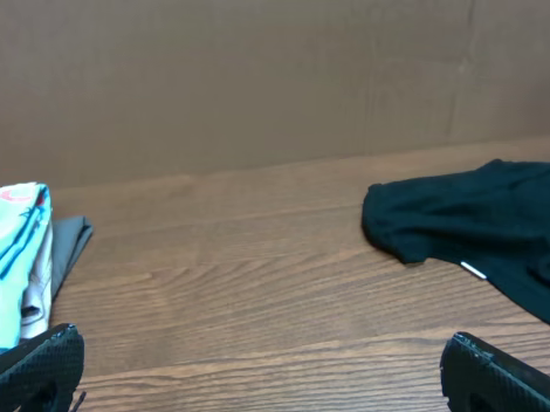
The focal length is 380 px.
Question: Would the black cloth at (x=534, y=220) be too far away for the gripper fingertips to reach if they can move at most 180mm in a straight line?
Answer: yes

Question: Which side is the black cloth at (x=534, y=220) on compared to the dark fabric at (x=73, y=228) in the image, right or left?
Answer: right

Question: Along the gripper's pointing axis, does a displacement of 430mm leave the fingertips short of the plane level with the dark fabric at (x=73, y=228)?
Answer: no

